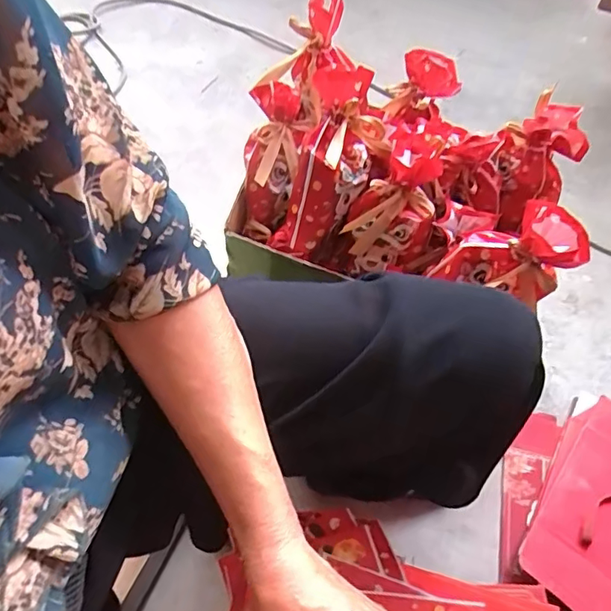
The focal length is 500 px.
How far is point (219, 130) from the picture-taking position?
3.618 ft

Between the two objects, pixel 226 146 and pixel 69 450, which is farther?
pixel 226 146

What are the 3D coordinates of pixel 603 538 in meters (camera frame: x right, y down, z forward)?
(0.420, 0.330, 0.711)

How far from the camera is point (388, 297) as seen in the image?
363 millimetres

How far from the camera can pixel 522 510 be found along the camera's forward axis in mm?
758

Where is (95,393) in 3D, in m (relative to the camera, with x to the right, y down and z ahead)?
(-0.139, 0.058, 0.334)

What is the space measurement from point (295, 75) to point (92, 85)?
0.423 metres

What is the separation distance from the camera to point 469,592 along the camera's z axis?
1.630 ft

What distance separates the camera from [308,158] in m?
0.560

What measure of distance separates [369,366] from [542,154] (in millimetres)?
362

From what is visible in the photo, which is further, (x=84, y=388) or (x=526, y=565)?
(x=526, y=565)

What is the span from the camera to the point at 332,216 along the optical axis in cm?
58.9

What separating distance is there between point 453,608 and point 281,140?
53.6cm

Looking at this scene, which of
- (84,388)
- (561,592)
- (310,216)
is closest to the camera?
(84,388)

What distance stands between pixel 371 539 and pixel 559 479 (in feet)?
1.333

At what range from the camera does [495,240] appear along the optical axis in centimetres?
50.6

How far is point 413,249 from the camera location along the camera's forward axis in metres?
0.598

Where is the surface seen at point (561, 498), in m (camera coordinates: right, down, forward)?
(0.377, 0.284, 0.742)

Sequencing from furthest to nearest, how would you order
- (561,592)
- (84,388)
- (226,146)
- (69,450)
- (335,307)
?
(226,146)
(561,592)
(335,307)
(84,388)
(69,450)

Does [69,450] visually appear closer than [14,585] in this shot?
No

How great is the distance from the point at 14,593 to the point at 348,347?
23.6 cm

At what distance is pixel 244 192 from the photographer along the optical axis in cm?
63.3

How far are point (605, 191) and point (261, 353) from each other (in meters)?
1.049
